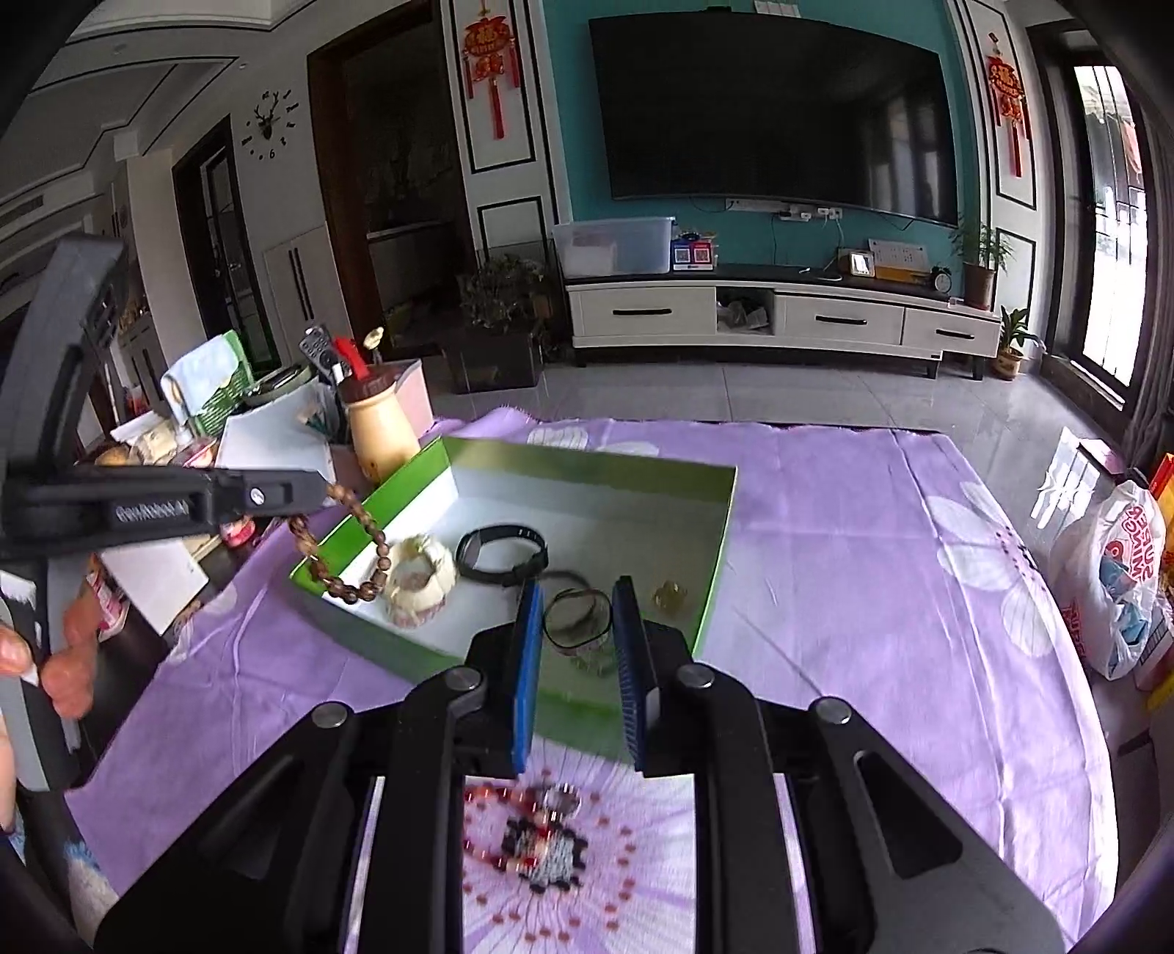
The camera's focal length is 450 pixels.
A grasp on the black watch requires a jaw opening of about 7.4 centimeters.
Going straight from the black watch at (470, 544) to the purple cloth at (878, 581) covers 32.9 centimeters.
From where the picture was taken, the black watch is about 35.3 centimeters away.
